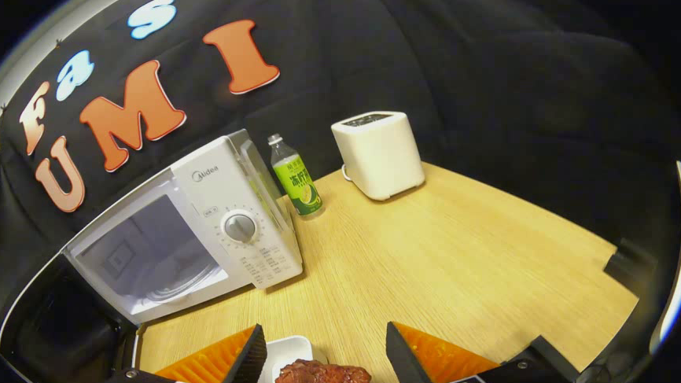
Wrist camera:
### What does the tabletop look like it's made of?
It seems to be made of light-coloured wood.

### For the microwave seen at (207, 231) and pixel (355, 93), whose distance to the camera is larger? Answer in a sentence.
The more distant is pixel (355, 93).

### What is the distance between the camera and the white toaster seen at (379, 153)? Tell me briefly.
Looks like 17.2 inches.

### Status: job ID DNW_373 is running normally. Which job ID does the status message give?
The job ID given is DNW_373.

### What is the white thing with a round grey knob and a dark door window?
A microwave oven

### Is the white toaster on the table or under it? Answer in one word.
On

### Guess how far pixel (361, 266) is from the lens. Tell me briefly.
Roughly 13.7 inches.

